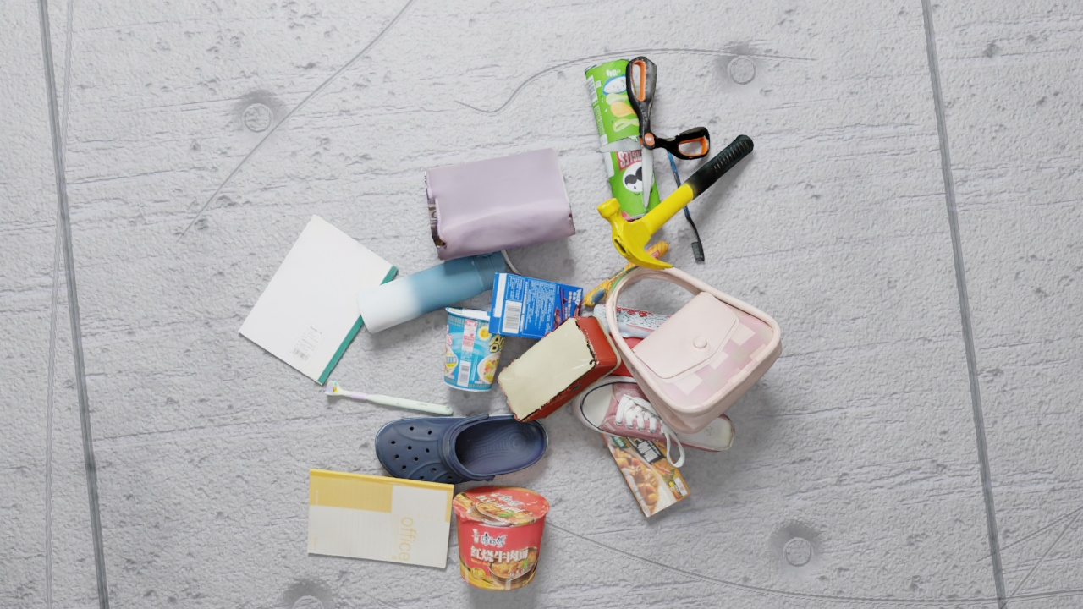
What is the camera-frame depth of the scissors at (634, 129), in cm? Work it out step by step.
Edge pixels: (646, 58), (635, 217)
True size across the line of sight ≈ 23.0 cm
Size in pixels = √((646 - 635)² + (217 - 58)²) = 159 px
Focal length ≈ 780 px
Distance from the camera = focal length · true size / size in pixels = 780 · 23.0 / 159 = 112.8 cm
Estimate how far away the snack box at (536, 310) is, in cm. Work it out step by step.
Edge pixels: (490, 306), (581, 306)
True size across the line of sight ≈ 12.9 cm
Size in pixels = 581 - 490 = 91 px
Distance from the camera = focal length · true size / size in pixels = 780 · 12.9 / 91 = 110.6 cm
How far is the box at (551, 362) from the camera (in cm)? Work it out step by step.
Edge pixels: (507, 403), (606, 335)
True size across the line of sight ≈ 16.7 cm
Size in pixels = √((606 - 507)² + (403 - 335)²) = 120 px
Distance from the camera = focal length · true size / size in pixels = 780 · 16.7 / 120 = 108.5 cm
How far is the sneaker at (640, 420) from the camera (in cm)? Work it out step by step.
Edge pixels: (582, 392), (725, 450)
True size across the line of sight ≈ 21.8 cm
Size in pixels = √((725 - 582)² + (450 - 392)²) = 154 px
Distance from the camera = focal length · true size / size in pixels = 780 · 21.8 / 154 = 110.4 cm
